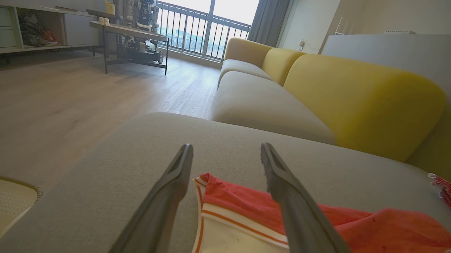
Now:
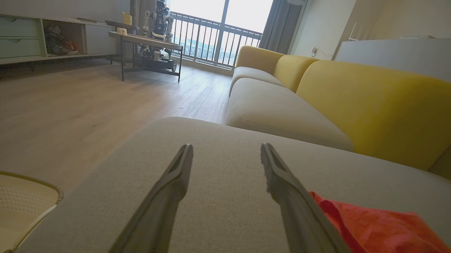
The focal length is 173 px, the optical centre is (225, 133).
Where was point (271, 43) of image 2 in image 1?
[260, 36]
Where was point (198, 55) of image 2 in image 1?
[186, 47]
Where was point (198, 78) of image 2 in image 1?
[186, 70]
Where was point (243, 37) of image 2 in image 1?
[231, 29]
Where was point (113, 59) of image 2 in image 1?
[95, 51]
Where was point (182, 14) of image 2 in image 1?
[169, 4]
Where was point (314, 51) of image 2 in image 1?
[302, 44]
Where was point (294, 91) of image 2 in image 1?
[282, 85]
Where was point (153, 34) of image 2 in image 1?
[138, 24]
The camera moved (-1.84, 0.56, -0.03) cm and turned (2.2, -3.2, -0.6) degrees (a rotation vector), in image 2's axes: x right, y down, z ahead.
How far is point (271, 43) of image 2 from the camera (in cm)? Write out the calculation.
In image 1: (260, 36)
Lens distortion: small
With the camera's turn undone = (260, 36) rotated by (-2.2, 3.2, 0.6) degrees = (270, 44)
Parallax in x = 270 - 271 = -1 px, too small to triangulate
Depth: about 350.6 cm
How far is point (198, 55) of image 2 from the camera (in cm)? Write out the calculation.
In image 1: (186, 47)
Lens distortion: small
With the camera's turn undone = (186, 47) rotated by (-2.2, 3.2, 0.6) degrees = (197, 56)
Parallax in x = 197 - 198 = -1 px, too small to triangulate
Depth: about 392.1 cm
